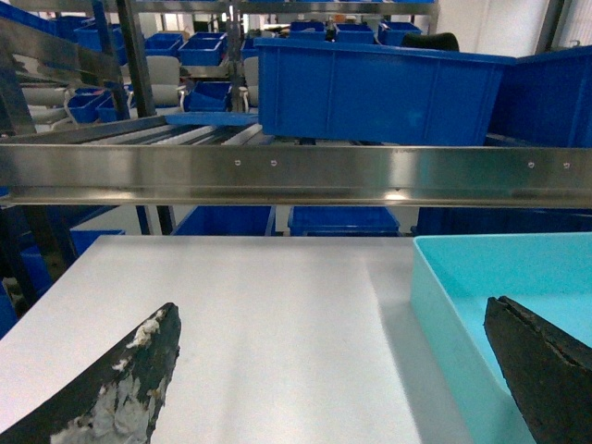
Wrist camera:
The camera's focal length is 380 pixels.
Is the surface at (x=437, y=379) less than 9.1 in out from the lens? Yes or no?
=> No.
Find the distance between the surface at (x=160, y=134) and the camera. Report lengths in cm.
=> About 111.3 cm.
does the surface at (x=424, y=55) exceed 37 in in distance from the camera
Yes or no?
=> No.
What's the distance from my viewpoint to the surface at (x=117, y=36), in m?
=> About 1.234 m.
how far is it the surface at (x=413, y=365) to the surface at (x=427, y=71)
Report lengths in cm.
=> About 50.9 cm.
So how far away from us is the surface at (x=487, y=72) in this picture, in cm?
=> About 66.6 cm.
